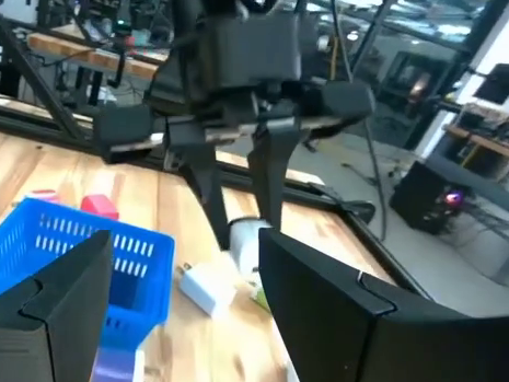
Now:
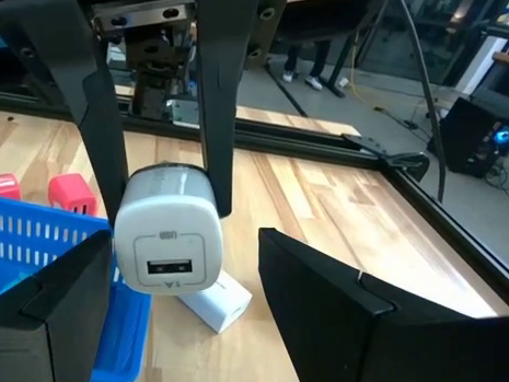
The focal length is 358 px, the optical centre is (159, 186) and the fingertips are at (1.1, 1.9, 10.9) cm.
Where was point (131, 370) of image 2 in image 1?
[162, 318]
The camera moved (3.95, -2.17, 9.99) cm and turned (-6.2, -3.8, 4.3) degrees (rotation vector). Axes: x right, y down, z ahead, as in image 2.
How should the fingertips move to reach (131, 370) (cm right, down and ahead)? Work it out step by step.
Match in image 1: (162, 318)
Lens distortion: small
Without the rotation = (162, 318) rotated by (6.2, 3.8, -4.3) degrees = (193, 274)
Disparity in y = 274 - 370 = -96 px
Pixels from centre = 274 - 186 = 88 px
Depth = (focal length * move down - pixels from centre * move ahead) / disparity = (358 * (-2.17) - 88 * 9.99) / (-96) = (-776.86 - 879.12) / (-96) = -1655.98 / (-96) = 17.2 cm
Right of the camera = (x - centre x) * depth / focal length = (131 - 159) * 17.2 / 358 = -1.3 cm
Down from the camera = (y - centre y) * depth / focal length = (370 - 186) * 17.2 / 358 = 8.8 cm
From the fingertips = (right, down, depth) - fingertips = (-1.3, 8.8, 17.2) - (1.1, 1.9, 10.9) = (-2.4, 6.9, 6.3) cm
Between the fingers? no
